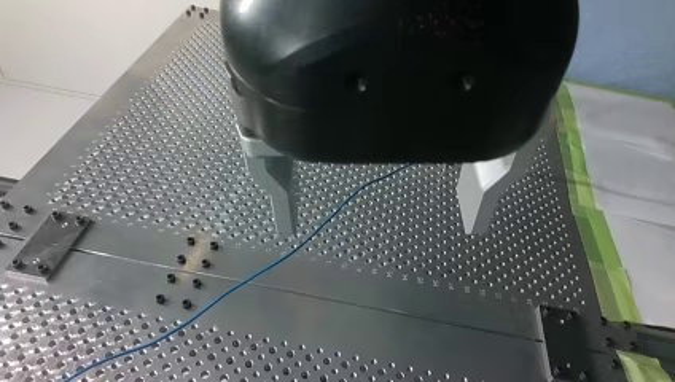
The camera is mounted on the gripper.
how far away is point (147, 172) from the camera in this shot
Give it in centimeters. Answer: Close to 70 cm.
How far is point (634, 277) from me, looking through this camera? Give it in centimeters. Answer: 67 cm or so.
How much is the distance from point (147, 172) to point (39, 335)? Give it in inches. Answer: That's roughly 11 in.
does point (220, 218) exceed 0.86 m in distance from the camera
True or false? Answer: False.
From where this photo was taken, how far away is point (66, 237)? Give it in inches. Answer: Depth: 23 in.
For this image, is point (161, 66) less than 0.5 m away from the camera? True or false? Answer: False.
